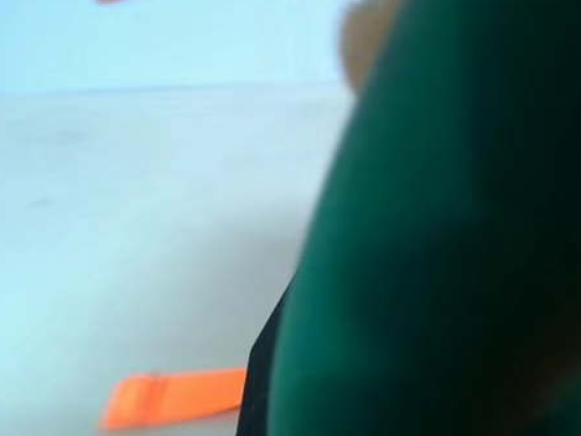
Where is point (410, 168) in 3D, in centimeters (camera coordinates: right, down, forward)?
(1.5, -0.6, 6.4)

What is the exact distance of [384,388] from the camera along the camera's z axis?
6.4 cm

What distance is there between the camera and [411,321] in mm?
65

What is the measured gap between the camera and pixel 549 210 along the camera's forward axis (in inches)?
2.35

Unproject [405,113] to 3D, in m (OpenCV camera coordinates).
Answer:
(0.014, -0.013, 0.063)

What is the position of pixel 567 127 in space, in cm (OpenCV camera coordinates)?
(3.3, -1.1, 5.8)

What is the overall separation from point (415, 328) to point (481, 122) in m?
0.027

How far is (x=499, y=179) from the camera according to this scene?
0.061 m

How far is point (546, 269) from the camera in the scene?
61 mm

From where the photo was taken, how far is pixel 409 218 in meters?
0.065

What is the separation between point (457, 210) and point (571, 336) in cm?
2.3

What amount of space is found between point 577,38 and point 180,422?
0.183 m

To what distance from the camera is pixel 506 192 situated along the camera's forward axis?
61 millimetres

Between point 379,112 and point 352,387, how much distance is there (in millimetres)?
36

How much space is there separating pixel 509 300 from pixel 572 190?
1.6 centimetres

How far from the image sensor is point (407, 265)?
0.066m

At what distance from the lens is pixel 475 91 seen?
0.200 feet
